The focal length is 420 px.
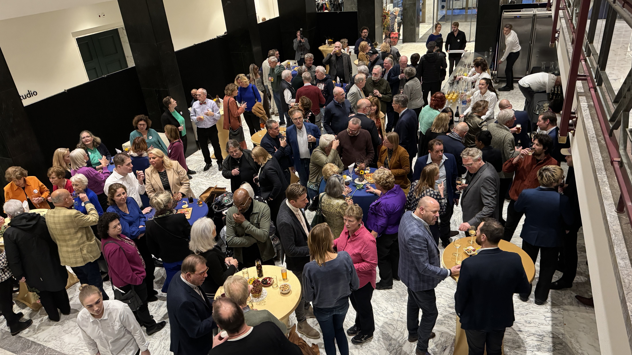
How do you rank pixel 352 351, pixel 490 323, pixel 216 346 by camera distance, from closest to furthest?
pixel 216 346 → pixel 490 323 → pixel 352 351

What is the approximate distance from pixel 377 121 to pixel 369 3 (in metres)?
8.97

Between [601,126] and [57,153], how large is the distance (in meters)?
6.24

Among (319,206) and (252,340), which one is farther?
(319,206)

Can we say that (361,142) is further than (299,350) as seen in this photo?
Yes

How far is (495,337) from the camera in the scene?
352 centimetres

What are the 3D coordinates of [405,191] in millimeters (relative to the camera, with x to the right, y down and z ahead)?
(1223, 188, 5699)

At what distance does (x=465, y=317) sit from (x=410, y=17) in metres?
16.5

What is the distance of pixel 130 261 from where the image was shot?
4242 mm

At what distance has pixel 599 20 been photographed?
2602 millimetres

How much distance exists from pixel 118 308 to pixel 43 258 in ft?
5.93

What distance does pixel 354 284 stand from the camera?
360cm

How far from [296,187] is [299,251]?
0.65 m

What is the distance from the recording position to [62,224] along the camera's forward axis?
452 cm

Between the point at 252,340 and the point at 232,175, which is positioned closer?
the point at 252,340

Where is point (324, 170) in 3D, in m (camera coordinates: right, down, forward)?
(0.11, -0.08, 4.99)

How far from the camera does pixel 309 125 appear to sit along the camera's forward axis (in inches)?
248

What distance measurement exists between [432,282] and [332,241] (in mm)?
1017

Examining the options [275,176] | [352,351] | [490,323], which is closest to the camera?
[490,323]

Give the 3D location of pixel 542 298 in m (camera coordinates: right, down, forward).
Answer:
(2.49, 1.33, 4.58)

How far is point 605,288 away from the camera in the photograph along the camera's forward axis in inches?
67.7

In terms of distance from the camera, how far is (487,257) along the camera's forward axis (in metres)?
3.22

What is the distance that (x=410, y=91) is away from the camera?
25.4 feet
